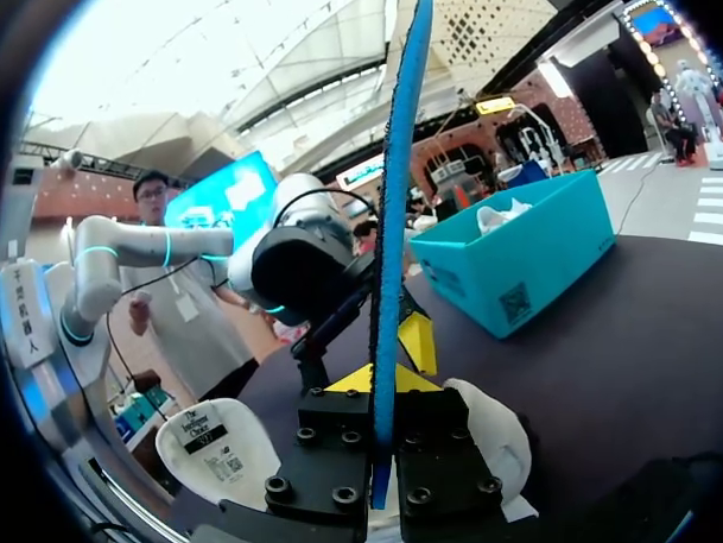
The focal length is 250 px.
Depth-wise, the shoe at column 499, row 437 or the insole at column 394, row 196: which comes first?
The insole
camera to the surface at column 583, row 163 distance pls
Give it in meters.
3.377 meters
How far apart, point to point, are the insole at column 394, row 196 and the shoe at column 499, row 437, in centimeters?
12.3 centimeters
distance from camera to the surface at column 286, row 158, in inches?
240.5 inches
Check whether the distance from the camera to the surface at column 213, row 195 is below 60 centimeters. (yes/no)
No
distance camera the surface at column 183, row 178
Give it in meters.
4.674 meters
